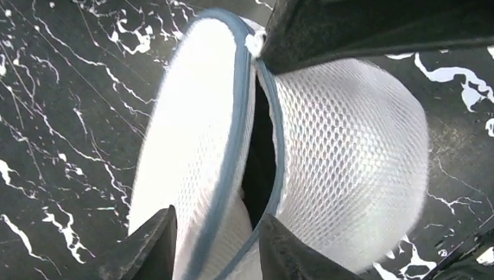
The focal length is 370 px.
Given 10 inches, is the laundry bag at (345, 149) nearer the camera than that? yes
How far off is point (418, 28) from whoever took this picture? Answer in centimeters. 11.9 centimeters
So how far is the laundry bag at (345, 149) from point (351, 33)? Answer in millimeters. 61 millimeters
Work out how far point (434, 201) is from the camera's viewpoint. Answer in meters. 0.308 meters
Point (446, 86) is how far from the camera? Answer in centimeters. 31.0 centimeters
